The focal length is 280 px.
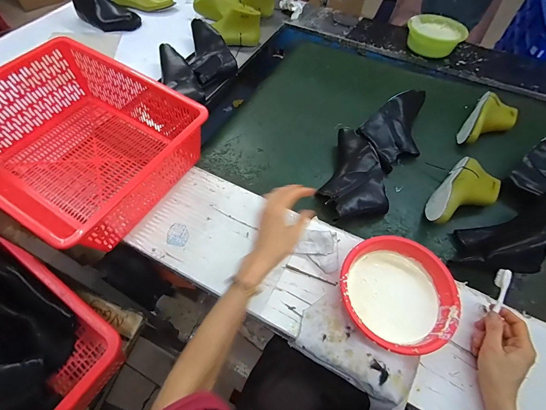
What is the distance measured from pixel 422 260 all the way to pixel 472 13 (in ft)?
3.32

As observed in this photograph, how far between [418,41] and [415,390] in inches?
40.57

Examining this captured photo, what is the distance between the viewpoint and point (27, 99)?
2.263 feet

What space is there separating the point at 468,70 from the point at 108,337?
124.4cm

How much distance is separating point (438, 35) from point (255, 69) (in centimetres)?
77.3

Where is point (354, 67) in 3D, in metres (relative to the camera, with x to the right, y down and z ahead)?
(0.306, -0.513, 1.054)

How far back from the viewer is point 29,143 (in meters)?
0.72

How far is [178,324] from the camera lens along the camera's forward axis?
1219mm

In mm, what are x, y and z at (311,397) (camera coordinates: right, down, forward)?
(70, 352, 516)

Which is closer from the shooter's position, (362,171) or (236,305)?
(236,305)

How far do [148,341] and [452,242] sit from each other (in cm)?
114.3

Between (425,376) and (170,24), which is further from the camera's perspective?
(170,24)

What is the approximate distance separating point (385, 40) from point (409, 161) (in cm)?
57.4

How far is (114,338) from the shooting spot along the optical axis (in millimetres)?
459

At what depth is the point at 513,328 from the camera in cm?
46.9

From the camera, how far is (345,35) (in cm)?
106.5

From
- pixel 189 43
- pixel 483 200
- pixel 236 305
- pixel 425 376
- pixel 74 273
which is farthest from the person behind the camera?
pixel 189 43

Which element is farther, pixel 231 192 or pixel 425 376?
pixel 231 192

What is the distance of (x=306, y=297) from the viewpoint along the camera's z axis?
540 mm

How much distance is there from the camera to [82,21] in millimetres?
1013

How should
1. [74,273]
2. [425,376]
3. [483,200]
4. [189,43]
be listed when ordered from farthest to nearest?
1. [189,43]
2. [483,200]
3. [74,273]
4. [425,376]

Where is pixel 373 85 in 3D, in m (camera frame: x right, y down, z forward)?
(0.370, -0.440, 1.045)

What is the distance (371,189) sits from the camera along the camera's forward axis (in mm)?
651
